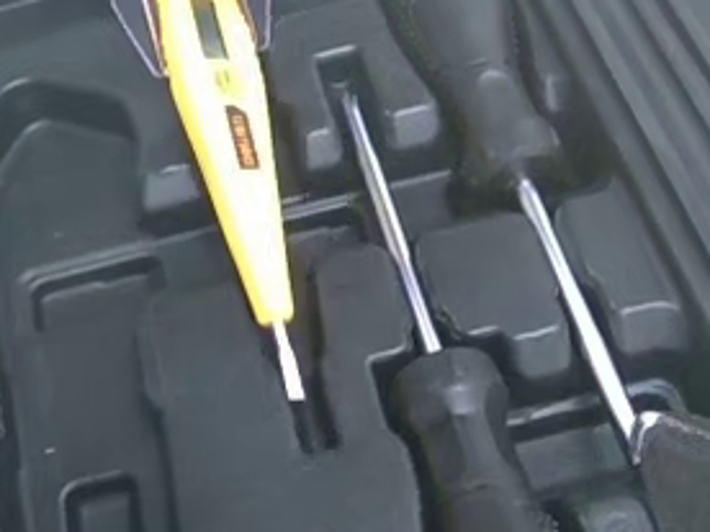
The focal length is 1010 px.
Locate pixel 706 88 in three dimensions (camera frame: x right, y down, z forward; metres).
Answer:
(0.066, -0.034, 0.207)

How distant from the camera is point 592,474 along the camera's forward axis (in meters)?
0.174

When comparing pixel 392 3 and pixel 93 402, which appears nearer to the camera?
pixel 93 402

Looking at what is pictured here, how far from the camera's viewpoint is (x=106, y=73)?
23.1cm

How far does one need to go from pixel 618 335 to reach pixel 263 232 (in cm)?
6.6

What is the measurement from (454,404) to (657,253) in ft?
0.160

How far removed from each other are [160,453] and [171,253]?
0.047 meters

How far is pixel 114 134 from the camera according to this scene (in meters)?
0.229

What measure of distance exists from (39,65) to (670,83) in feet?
0.451

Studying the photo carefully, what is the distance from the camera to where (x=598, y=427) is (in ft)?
0.585

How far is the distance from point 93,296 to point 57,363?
0.060 ft

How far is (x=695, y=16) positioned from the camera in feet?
0.709

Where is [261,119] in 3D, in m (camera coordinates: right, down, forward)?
(-0.019, -0.028, 0.200)

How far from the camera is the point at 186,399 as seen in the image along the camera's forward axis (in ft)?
0.597

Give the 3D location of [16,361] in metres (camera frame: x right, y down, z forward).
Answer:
(-0.067, 0.019, 0.193)

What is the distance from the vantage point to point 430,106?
218mm

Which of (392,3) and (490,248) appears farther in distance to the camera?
(392,3)

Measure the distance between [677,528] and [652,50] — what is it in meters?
0.139

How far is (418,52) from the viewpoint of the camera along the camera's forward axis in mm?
225

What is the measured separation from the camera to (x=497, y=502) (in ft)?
0.542

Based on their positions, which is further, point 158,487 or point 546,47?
point 546,47
